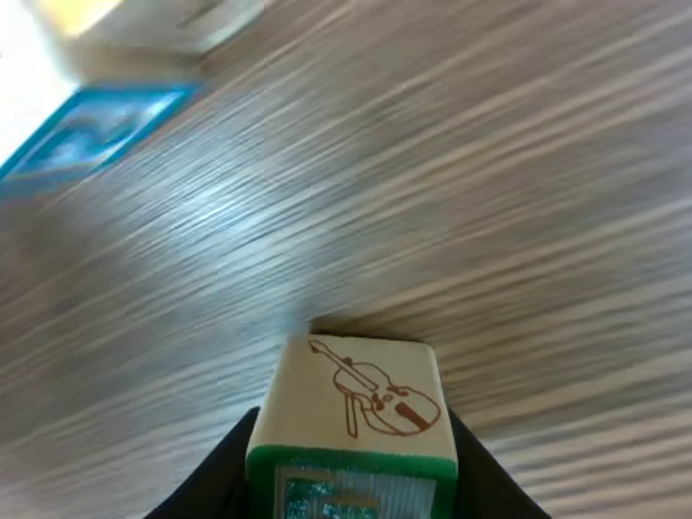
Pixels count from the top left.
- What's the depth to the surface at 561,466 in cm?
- 9.3 centimetres, roughly.
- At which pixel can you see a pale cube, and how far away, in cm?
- 32,100, 5.9 centimetres
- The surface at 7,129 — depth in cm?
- Depth: 6.1 centimetres.
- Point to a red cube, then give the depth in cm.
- I don't see the red cube anywhere in the frame.
